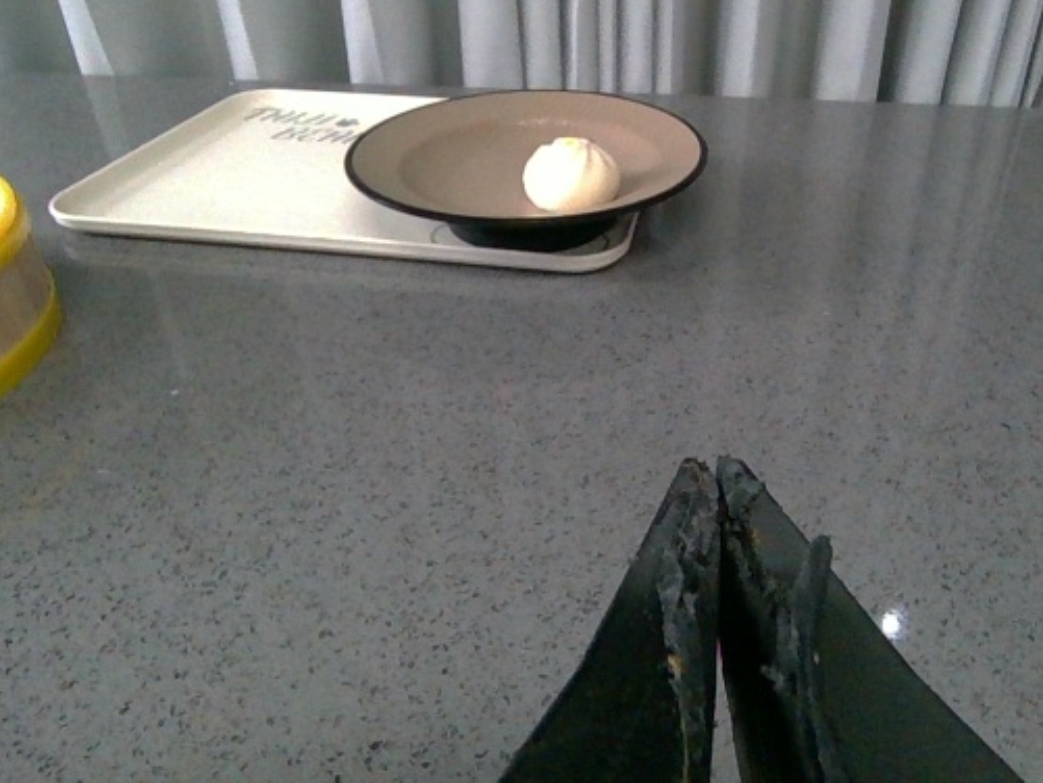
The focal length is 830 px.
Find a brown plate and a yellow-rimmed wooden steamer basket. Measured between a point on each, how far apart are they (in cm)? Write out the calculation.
Brown plate: at (446, 159), depth ≈ 55.4 cm
Yellow-rimmed wooden steamer basket: at (7, 288), depth ≈ 37.6 cm
Difference in the image plane ≈ 18.6 cm
Depth difference = 55.4 − 37.6 = 17.8 cm
Total distance = √(difference in the image plane² + depth difference²) = √(18.6² + 17.8²) = 25.7 cm
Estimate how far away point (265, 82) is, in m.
0.801
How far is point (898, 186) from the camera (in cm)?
61.4
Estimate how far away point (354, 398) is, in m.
0.383
